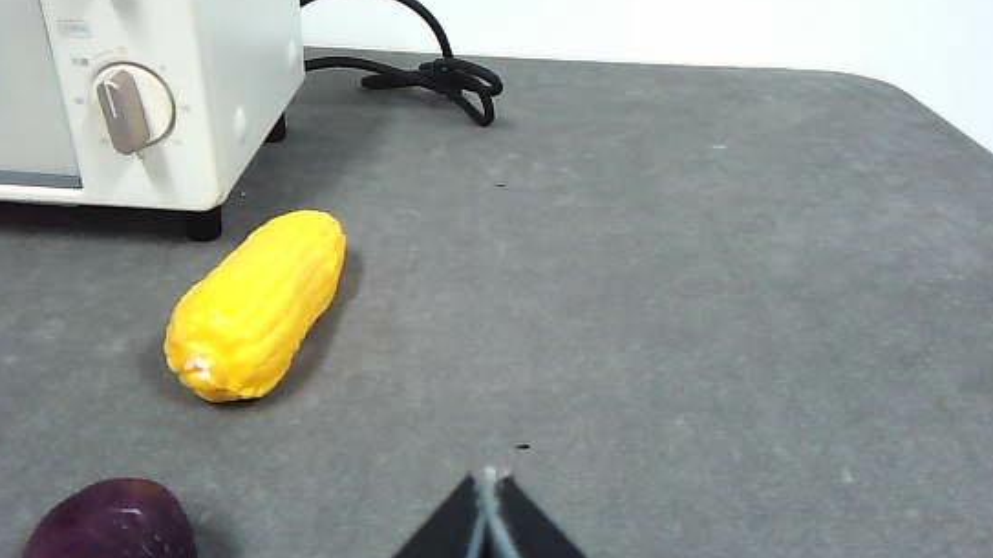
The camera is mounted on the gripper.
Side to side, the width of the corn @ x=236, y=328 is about 4.5 cm.
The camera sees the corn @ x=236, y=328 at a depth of 30.3 cm.
